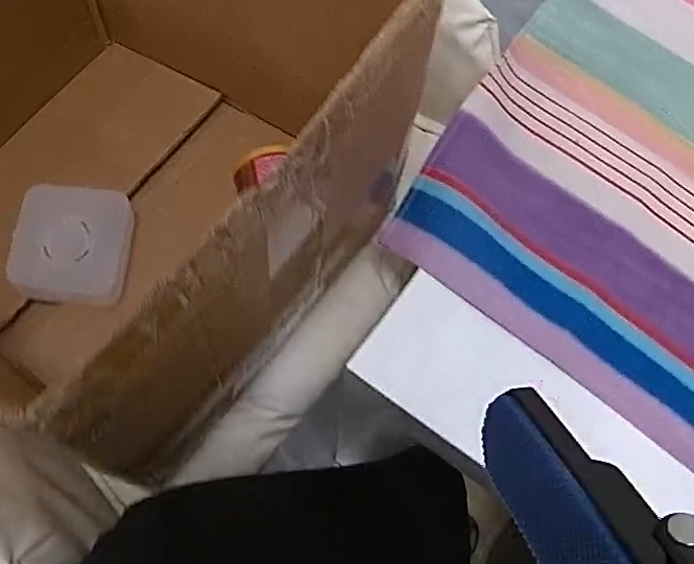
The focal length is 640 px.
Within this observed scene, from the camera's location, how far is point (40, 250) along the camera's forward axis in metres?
0.397

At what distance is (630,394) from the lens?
37.6cm

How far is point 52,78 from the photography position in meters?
0.479

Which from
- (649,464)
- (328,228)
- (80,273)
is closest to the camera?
(328,228)

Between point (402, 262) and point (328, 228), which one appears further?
point (402, 262)

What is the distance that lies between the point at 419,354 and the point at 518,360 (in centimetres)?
6.2

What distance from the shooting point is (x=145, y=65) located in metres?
0.505

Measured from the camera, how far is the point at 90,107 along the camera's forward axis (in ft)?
1.597

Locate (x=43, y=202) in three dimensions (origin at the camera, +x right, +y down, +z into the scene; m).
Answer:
(-0.209, -0.053, 0.408)

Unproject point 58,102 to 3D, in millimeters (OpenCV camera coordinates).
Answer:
(-240, -150, 489)

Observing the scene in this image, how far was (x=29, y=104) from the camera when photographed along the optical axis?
1.548ft

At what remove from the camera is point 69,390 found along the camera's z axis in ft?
0.615

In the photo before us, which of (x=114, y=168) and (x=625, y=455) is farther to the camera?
(x=114, y=168)

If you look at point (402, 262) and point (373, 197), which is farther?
point (402, 262)

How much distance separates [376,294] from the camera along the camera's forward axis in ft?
1.486

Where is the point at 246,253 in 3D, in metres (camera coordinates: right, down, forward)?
(-0.038, -0.011, 0.244)

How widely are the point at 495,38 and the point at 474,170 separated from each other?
10.6 cm

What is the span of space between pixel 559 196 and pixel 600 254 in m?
0.049

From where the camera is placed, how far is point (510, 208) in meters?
0.421

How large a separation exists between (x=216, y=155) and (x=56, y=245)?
0.141m

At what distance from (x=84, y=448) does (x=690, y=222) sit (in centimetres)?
41.5

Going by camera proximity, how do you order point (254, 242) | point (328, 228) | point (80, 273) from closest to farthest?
point (254, 242)
point (328, 228)
point (80, 273)

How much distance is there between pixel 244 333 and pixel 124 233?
0.528 feet
